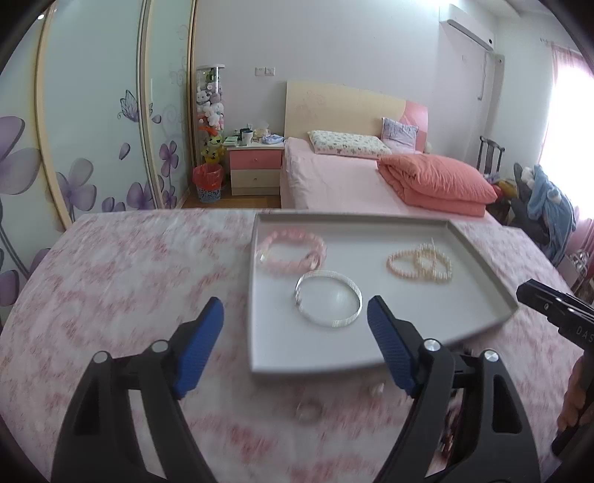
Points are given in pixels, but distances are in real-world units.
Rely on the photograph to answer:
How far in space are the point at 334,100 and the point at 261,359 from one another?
7.022 ft

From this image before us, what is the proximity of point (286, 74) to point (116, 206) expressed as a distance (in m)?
1.729

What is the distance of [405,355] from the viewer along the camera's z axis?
0.069 m

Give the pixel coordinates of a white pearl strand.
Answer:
[434,262]

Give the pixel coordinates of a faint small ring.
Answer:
[309,410]

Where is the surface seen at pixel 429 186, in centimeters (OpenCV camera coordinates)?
(69.5, -29.2, 101.6)

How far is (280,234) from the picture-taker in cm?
30.1

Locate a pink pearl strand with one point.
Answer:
[402, 264]

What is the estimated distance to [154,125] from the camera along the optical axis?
3.701ft

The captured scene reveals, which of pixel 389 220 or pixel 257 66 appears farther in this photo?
pixel 257 66

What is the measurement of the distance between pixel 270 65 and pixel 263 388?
7.259ft

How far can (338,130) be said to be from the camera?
6.325ft

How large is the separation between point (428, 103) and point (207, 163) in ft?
7.789

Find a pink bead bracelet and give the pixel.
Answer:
[293, 250]

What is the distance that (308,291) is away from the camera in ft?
0.791

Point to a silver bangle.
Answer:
[328, 304]

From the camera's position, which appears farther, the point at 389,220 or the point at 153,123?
the point at 153,123

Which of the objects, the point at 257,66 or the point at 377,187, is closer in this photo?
the point at 377,187

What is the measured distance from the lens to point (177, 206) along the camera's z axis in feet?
5.571

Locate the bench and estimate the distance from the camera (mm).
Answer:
(122, 282), 220 mm

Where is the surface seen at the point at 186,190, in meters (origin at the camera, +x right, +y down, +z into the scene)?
(-1.001, -0.477, 1.882)

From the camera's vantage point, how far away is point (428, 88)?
171.1 centimetres

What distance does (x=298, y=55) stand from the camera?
1.530 m
